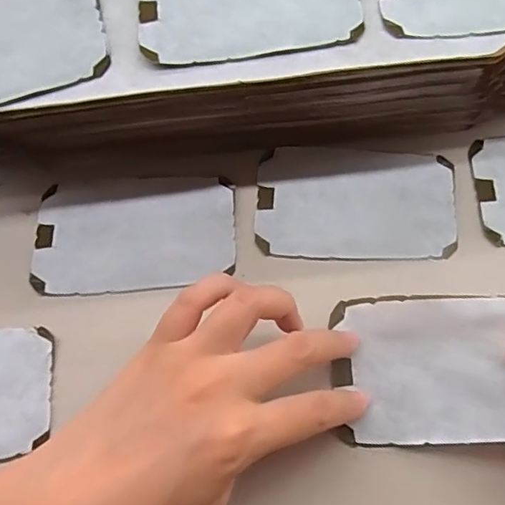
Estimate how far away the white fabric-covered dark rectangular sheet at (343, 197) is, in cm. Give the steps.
Edge pixels: (257, 204), (454, 204)
Physical span ≈ 12.1 cm
Span in the image = 454 - 257 = 197 px
Focal length ≈ 520 px
Depth = focal length · physical span / span in the image = 520 · 12.1 / 197 = 31.9 cm
